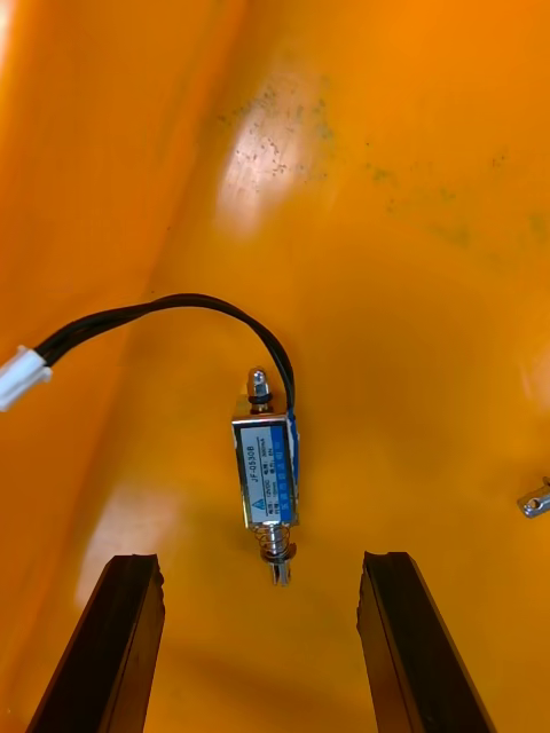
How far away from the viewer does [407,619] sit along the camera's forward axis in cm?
8.5

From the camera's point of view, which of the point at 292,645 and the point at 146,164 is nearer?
the point at 146,164

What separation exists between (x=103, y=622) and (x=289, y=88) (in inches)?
4.73

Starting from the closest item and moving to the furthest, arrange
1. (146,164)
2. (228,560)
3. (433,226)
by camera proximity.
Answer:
(146,164), (433,226), (228,560)

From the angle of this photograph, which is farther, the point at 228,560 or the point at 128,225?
the point at 228,560

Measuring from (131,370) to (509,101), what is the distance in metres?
0.112

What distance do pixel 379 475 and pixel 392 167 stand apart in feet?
0.264

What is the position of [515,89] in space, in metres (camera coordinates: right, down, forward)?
(0.057, -0.061, 0.102)

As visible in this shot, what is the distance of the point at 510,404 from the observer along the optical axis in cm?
12.0

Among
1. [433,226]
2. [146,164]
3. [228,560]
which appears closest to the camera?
[146,164]

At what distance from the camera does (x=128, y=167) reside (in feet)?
0.267

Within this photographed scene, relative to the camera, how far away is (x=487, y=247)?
110 mm

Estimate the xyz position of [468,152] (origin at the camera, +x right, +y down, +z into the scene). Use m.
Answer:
(0.048, -0.048, 0.105)

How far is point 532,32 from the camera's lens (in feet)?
0.325

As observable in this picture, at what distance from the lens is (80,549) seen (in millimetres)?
134

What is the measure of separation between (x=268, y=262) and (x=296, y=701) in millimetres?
142

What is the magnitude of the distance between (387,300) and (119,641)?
0.308ft

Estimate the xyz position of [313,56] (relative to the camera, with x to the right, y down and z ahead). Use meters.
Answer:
(0.011, -0.068, 0.101)

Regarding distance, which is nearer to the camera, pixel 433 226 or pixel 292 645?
pixel 433 226

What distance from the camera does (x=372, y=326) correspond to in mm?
115

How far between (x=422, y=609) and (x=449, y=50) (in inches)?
4.71

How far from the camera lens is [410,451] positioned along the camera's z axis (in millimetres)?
123

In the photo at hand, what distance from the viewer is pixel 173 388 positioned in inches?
4.76
